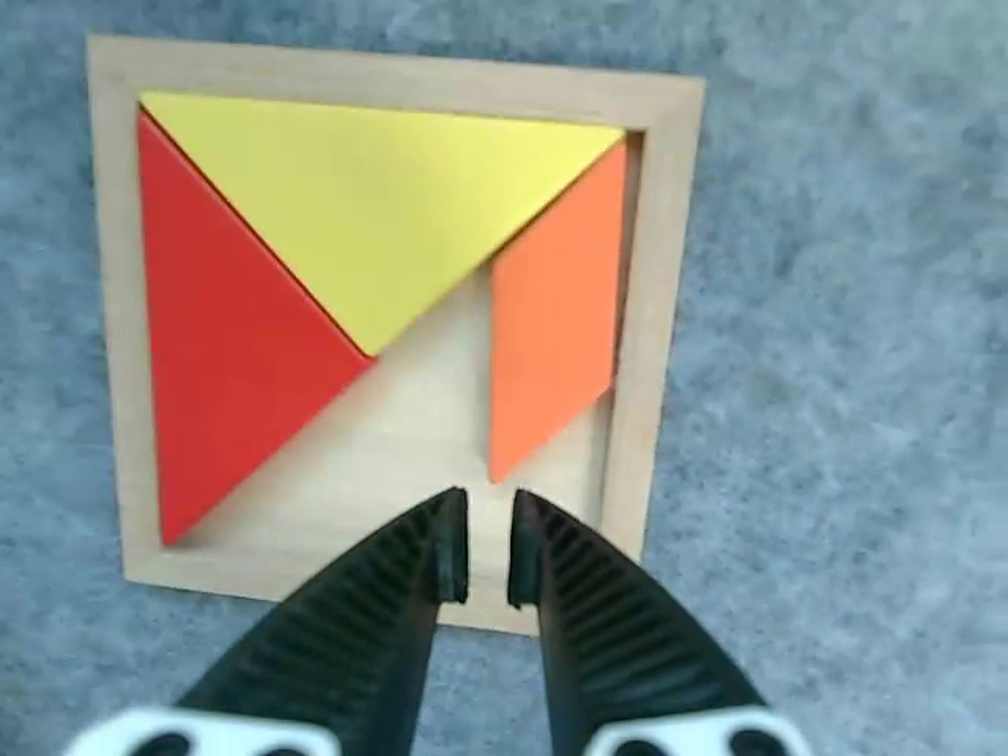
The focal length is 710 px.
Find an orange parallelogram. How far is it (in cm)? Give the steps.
Location: (552, 315)
Opposite edges: (491, 309), (618, 316)
Apparent size = √((618 - 491)² + (316 - 309)²) = 127 px
Physical size ≈ 2.6 cm
Distance from the camera = focal length · physical size / apparent size = 710 · 2.6 / 127 = 14.5 cm
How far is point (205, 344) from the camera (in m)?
0.151
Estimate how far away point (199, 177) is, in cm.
14.2
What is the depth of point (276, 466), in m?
0.166
